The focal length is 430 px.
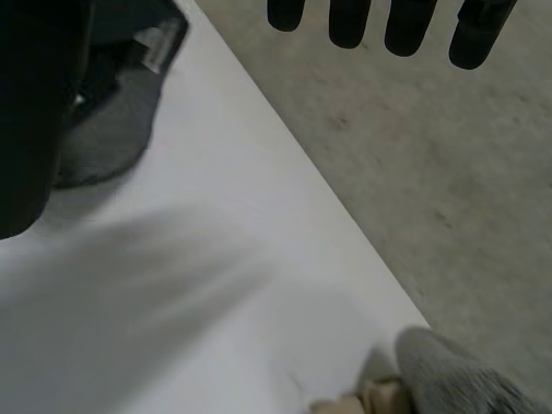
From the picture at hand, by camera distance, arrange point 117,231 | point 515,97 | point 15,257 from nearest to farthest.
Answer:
point 15,257 < point 117,231 < point 515,97

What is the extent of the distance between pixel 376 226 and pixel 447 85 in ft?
0.75

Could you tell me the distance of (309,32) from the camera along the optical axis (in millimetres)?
661

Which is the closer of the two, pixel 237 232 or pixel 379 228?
pixel 237 232

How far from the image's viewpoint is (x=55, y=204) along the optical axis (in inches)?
9.40

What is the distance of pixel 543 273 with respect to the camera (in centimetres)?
59.0

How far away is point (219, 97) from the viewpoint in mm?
528

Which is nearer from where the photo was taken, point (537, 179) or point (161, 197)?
point (161, 197)

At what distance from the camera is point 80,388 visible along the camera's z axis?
0.628 feet

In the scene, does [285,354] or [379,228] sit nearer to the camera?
[285,354]

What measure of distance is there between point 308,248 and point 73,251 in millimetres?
280

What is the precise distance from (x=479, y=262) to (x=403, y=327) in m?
0.16

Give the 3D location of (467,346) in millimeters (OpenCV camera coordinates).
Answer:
(284, 207, 645)

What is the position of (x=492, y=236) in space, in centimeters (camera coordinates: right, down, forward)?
(30.4, 4.1, 60.8)

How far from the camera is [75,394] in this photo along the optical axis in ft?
0.62

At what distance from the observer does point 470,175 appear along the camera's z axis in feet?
1.99

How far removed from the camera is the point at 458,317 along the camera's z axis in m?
0.64

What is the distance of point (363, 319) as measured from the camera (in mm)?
470

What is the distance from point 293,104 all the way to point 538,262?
0.42 meters

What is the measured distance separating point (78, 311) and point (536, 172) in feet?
1.91

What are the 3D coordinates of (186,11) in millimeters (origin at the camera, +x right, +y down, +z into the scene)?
(-137, -300, 648)

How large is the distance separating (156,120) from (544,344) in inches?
23.35

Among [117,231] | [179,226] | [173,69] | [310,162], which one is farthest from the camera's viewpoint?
[310,162]
